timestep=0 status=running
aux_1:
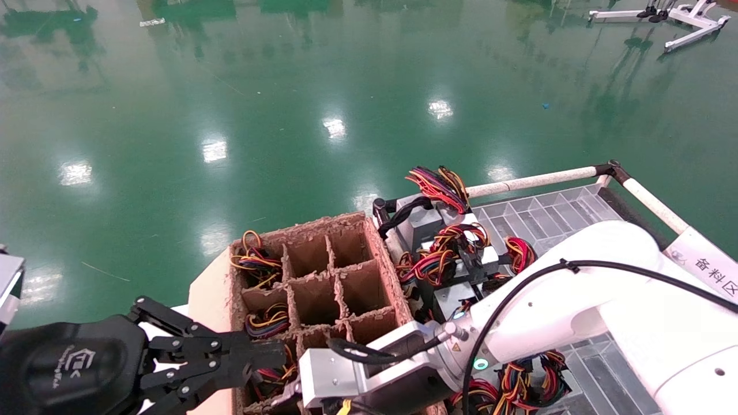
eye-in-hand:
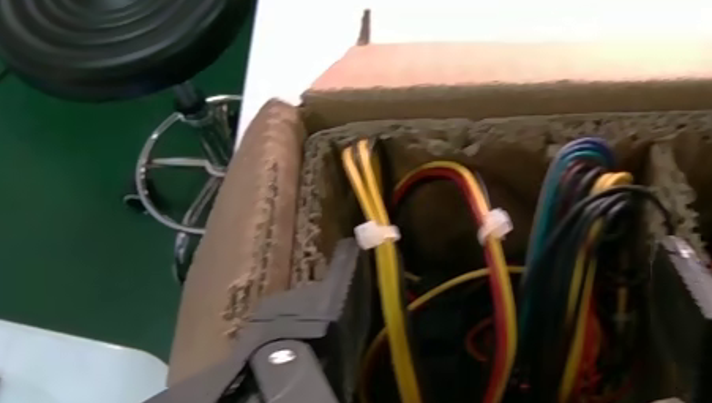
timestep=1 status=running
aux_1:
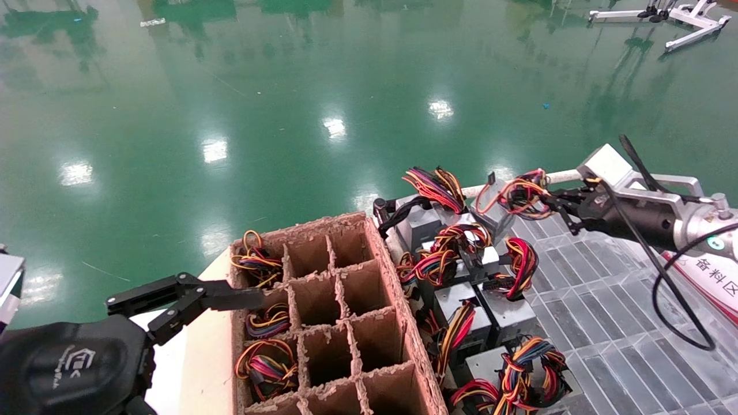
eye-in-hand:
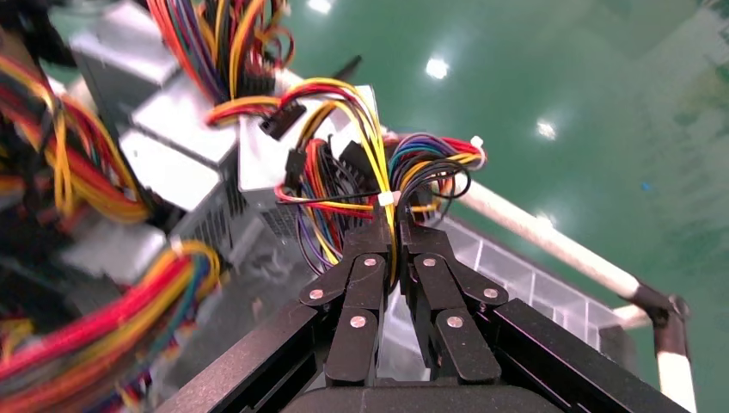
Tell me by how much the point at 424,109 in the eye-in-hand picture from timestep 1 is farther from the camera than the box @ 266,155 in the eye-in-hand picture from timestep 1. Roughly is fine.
The point at 424,109 in the eye-in-hand picture from timestep 1 sits 172 centimetres further back.
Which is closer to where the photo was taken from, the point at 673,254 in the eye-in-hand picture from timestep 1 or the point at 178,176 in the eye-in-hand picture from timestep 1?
The point at 178,176 in the eye-in-hand picture from timestep 1, I think.
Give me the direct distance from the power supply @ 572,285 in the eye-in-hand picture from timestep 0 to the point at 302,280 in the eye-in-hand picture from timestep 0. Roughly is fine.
That's roughly 6 centimetres.
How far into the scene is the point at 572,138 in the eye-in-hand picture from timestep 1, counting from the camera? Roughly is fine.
The camera is 233 centimetres from the point at 572,138 in the eye-in-hand picture from timestep 1.
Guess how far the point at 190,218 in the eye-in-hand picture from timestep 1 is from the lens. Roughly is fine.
22 centimetres from the camera.
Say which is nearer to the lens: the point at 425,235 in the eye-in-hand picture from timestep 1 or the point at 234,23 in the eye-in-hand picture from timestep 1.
The point at 425,235 in the eye-in-hand picture from timestep 1 is closer.
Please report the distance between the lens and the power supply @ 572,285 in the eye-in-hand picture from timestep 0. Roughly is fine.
Close to 16 centimetres.
